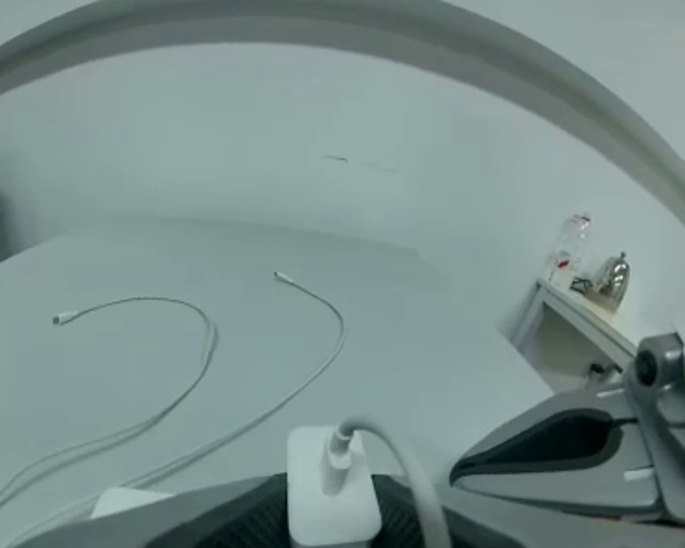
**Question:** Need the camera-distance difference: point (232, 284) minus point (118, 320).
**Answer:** 0.149 meters

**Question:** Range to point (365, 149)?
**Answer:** 0.917 meters

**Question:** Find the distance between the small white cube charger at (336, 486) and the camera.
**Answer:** 0.077 meters

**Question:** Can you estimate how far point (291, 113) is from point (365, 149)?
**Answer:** 0.264 meters

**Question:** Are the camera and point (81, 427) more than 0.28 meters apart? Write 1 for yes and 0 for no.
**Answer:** 0

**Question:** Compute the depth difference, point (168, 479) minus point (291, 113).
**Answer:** -0.757 meters

